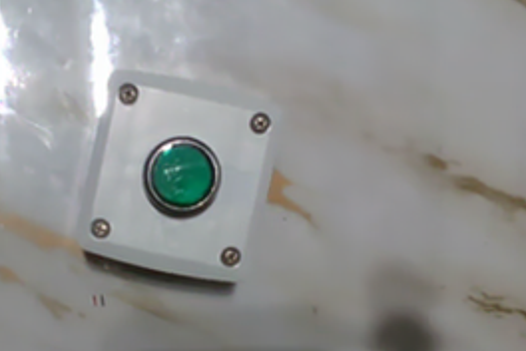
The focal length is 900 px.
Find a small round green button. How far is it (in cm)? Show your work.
Position in the image: (182, 176)
Edge pixels: (182, 138), (182, 218)
Apparent size = 218 - 138 = 80 px
True size ~ 3.0 cm
Depth = focal length * true size / apparent size = 900 * 3.0 / 80 = 33.8 cm
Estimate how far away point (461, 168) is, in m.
0.43
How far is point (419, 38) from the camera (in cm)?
42.1
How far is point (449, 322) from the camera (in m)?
0.43
